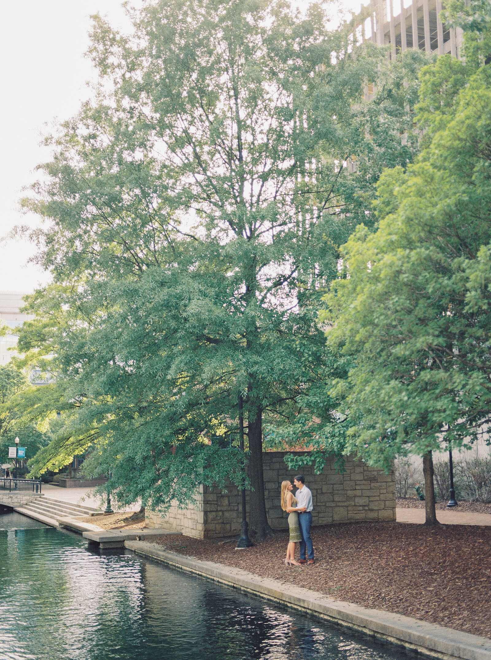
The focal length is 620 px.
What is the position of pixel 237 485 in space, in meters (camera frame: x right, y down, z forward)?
(-0.18, 3.73, 14.93)

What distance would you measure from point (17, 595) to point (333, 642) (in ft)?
20.3

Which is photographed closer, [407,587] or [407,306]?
[407,306]

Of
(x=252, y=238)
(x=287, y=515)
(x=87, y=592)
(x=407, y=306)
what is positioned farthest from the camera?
(x=287, y=515)

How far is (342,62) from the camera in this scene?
14859 millimetres

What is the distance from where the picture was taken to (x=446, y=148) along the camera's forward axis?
7191mm

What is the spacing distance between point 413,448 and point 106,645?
4.52 metres

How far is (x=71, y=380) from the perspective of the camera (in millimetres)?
16234

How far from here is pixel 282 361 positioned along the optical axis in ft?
41.1

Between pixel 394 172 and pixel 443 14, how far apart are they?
2464 millimetres

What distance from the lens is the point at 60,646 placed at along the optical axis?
7.70 m

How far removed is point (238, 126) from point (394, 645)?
11039mm

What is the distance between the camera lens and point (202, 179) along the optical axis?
48.5 ft

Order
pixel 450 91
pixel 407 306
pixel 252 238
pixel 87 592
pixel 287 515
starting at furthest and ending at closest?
pixel 287 515 > pixel 252 238 > pixel 87 592 > pixel 450 91 > pixel 407 306

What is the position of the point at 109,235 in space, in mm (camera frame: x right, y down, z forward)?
(-3152, -2191, 14352)

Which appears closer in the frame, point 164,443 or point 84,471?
point 164,443

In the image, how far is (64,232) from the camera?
604 inches

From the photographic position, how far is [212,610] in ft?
31.3

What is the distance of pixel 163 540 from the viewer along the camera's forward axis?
1736 centimetres

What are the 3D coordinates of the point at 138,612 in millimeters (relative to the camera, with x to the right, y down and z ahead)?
(-1630, 4295, 9438)

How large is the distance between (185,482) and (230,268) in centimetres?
501

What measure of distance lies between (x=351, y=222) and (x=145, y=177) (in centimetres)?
464

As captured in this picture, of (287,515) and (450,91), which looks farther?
(287,515)
